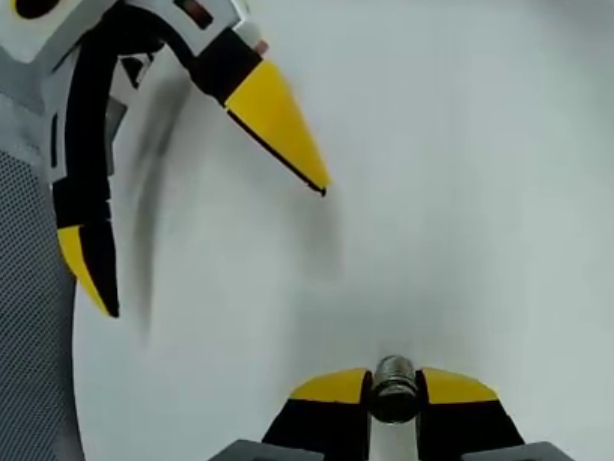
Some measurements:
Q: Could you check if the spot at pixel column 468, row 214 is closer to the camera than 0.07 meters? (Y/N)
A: N
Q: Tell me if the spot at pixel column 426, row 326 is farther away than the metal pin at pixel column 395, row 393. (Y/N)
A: Y
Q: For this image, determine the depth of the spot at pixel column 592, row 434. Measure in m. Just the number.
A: 0.087
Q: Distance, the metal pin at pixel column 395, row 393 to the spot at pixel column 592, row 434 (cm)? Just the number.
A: 12.3
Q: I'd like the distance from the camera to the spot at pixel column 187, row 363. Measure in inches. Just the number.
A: 5.9
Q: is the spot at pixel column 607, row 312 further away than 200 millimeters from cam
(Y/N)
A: N
